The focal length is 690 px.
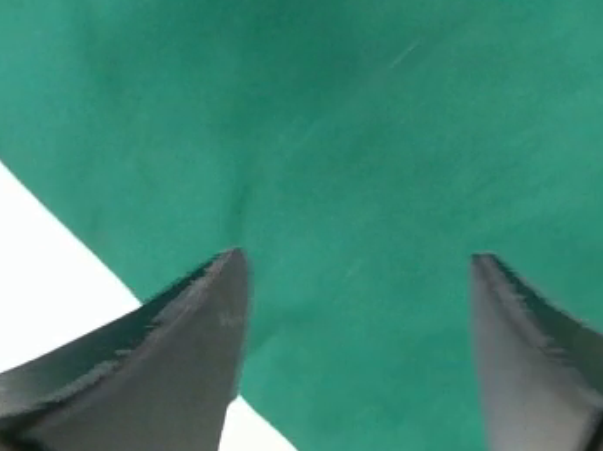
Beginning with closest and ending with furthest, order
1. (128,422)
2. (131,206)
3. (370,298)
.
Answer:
(128,422)
(131,206)
(370,298)

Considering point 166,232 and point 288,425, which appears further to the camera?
point 288,425

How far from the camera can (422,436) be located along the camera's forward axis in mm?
299

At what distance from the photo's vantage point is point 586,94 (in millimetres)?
222

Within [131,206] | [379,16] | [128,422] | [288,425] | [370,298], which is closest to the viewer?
[128,422]

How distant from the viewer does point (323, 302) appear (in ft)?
0.85

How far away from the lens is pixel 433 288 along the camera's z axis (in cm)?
25.9

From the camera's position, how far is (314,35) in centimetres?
21.0

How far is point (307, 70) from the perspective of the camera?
0.21 meters

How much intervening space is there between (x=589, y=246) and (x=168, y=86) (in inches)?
6.46

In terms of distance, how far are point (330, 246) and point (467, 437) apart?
11.9 cm

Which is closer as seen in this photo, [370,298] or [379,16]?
[379,16]

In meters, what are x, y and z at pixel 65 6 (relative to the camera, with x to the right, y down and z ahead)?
(-0.066, -0.062, 0.199)

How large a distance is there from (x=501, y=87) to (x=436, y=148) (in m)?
0.03

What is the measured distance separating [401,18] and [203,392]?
13.5 cm

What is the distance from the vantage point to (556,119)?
0.23 metres

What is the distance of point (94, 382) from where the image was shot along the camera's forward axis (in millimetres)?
84

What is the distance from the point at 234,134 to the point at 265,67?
25 millimetres

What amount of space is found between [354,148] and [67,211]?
9.8cm

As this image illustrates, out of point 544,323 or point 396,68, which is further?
point 396,68

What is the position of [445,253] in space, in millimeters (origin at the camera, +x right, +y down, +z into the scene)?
(54, 10, 252)

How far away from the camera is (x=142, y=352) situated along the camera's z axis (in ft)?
0.31

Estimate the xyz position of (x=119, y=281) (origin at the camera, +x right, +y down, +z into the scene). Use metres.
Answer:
(-0.064, 0.019, 0.253)
